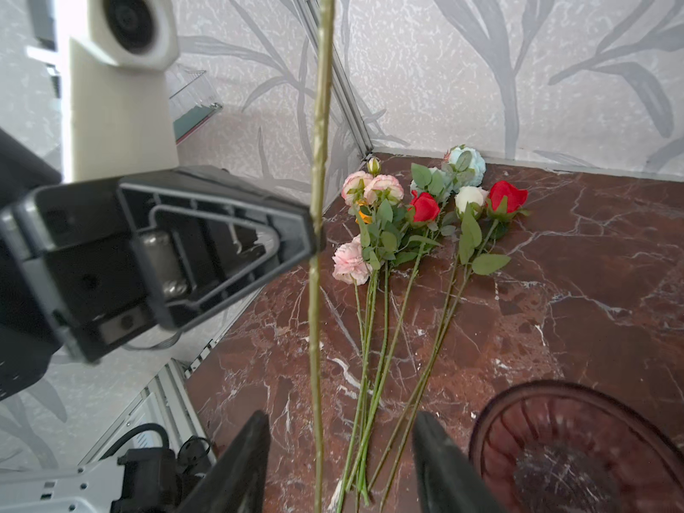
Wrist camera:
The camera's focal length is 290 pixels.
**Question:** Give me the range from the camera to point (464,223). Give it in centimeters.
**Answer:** 47.6 centimeters.

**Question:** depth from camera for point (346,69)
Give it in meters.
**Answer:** 0.708 meters.

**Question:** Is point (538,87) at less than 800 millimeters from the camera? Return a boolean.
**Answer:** True

